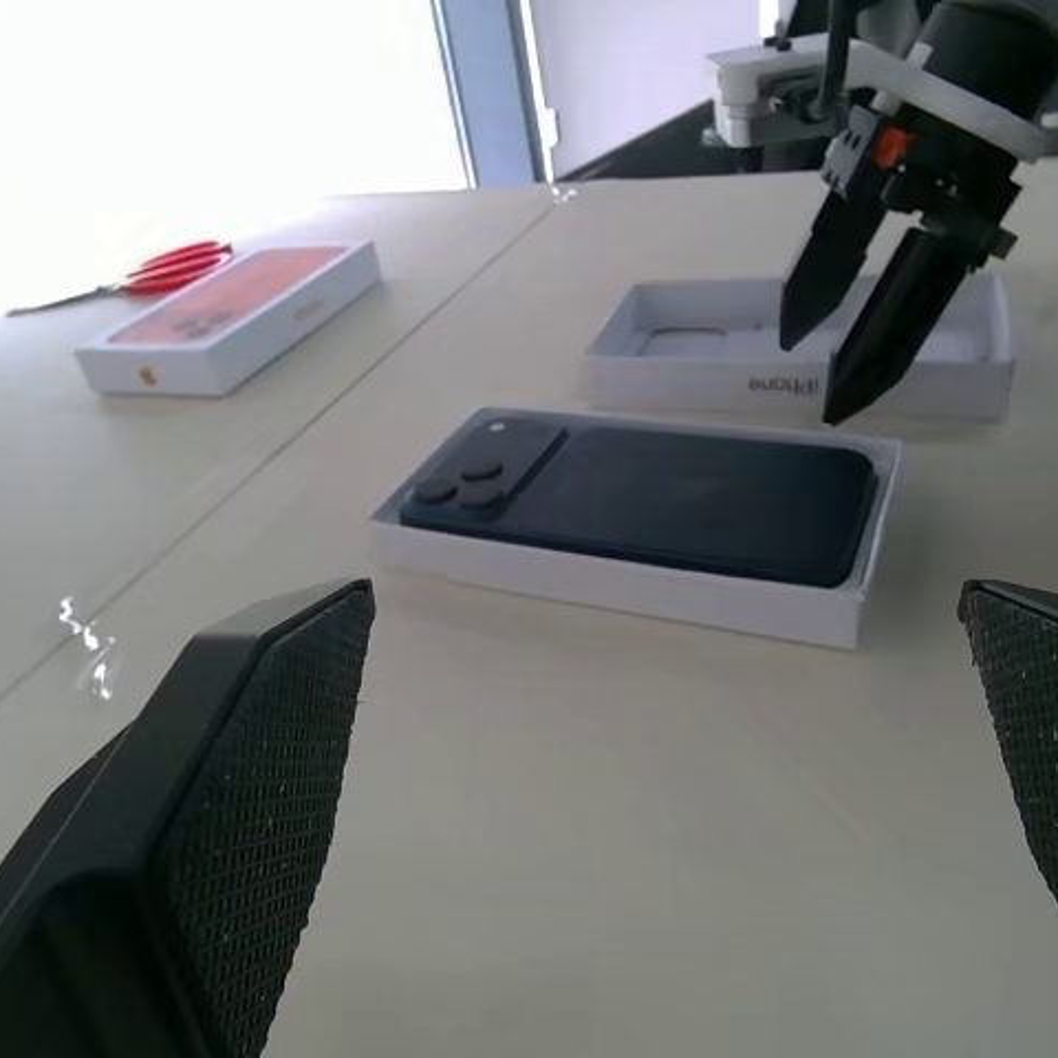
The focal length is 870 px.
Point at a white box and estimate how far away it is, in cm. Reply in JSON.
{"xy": [208, 336], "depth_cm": 46.0}
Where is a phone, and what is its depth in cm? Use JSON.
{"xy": [704, 483], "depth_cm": 29.8}
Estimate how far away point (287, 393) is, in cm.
45.7
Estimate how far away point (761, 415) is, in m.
0.374
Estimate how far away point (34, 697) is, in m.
0.285
